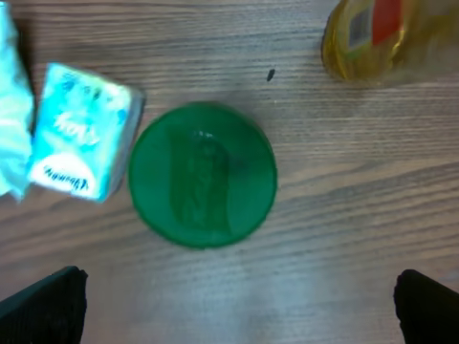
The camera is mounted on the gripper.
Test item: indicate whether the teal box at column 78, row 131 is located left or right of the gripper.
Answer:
left
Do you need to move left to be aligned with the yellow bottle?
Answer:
no
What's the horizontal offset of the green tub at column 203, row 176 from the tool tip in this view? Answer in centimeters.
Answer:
left by 1.9 cm
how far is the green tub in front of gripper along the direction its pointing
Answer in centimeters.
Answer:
roughly 4.7 cm
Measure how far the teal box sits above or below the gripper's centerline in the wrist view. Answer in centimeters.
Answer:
up by 1.6 cm
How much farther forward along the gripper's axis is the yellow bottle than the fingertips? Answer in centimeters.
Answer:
roughly 7.9 cm
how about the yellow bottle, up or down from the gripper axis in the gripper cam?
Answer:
up
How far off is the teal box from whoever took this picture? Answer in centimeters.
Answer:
roughly 18.4 cm
